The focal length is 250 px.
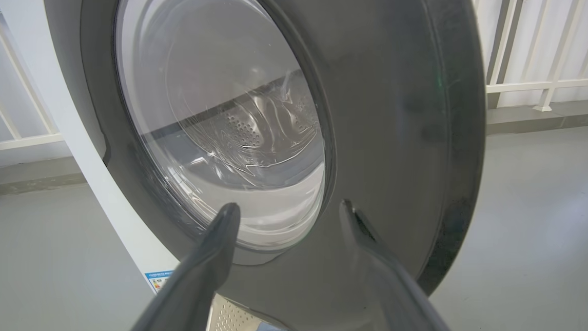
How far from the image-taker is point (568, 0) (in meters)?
1.131

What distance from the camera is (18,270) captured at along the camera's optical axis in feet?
2.495

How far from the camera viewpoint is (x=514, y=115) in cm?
133.9

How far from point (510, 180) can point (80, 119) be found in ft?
4.202

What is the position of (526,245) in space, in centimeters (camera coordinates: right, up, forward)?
(63.4, -21.8, 66.0)

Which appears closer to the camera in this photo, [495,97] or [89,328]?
[89,328]

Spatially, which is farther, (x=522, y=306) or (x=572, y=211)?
(x=572, y=211)

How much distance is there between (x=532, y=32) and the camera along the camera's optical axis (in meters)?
1.219

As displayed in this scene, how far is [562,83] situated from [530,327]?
4.986ft

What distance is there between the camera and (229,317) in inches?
20.05

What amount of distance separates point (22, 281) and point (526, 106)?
93.83 inches

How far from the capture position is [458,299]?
21.65 inches

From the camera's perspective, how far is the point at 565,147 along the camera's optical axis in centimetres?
112.1

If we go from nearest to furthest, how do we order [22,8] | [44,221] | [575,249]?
1. [22,8]
2. [575,249]
3. [44,221]

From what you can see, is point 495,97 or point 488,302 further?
point 495,97

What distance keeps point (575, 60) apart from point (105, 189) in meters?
2.111

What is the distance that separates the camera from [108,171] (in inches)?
16.19

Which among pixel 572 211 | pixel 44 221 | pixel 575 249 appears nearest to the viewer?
pixel 575 249

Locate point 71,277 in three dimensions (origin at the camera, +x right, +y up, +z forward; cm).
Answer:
(-64.3, -32.6, 71.7)

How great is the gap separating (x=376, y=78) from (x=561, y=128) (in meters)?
1.844

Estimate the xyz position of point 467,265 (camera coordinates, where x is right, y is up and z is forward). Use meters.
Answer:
(0.442, -0.255, 0.629)

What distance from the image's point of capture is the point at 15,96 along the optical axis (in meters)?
1.135

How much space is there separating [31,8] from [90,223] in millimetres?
885
